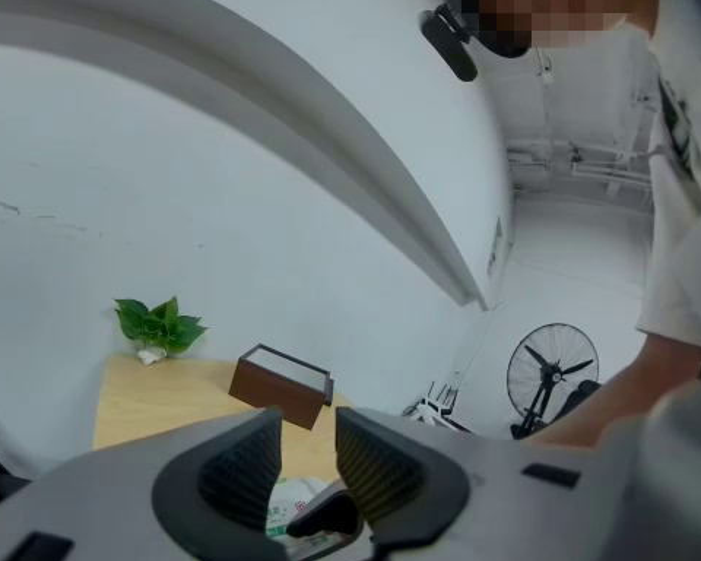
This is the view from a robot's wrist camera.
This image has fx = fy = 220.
Q: Depth difference? pixel column 310, row 358 vs. pixel column 211, row 431. Use cm.
A: 71.9 cm
Q: Which one's further back, pixel column 227, row 345 or pixel column 399, row 241?
A: Pixel column 399, row 241
Q: Find out if pixel column 279, row 285 is farther than 100 cm from the camera
A: No
Q: If I'm looking through this camera, how far away is pixel column 113, row 279? Use cm.
A: 31.2 cm
Q: Estimate how far from the lens pixel column 256, row 382 is. Use cm.
A: 40.4 cm
